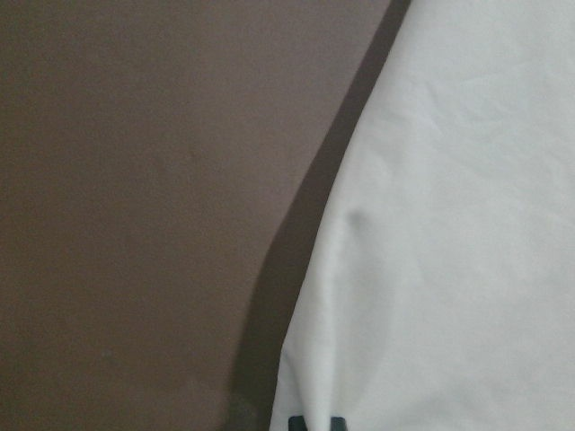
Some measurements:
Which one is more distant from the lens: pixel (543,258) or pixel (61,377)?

Pixel (543,258) is the more distant one.

